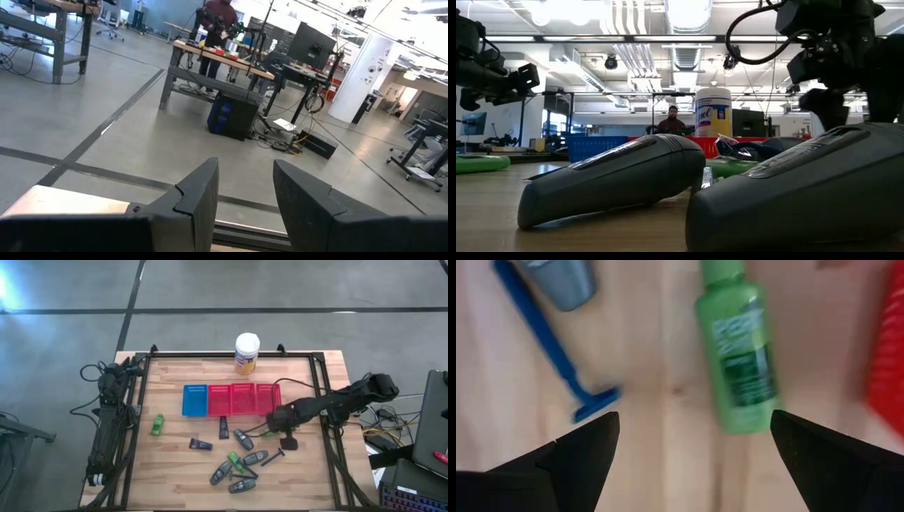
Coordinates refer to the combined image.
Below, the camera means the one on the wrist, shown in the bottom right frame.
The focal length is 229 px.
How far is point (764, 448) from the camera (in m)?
0.157
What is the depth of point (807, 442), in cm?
8.2
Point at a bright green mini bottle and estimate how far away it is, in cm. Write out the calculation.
Position in the image: (736, 358)
Edges: (705, 350), (768, 339)
Size in the image = √((768 - 705)² + (350 - 339)²) = 64 px
True size ≈ 3.2 cm
Depth = focal length · true size / size in the image = 229 · 3.2 / 64 = 11.5 cm
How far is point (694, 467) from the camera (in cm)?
16.7
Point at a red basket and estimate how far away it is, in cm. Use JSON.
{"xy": [887, 365], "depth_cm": 12.1}
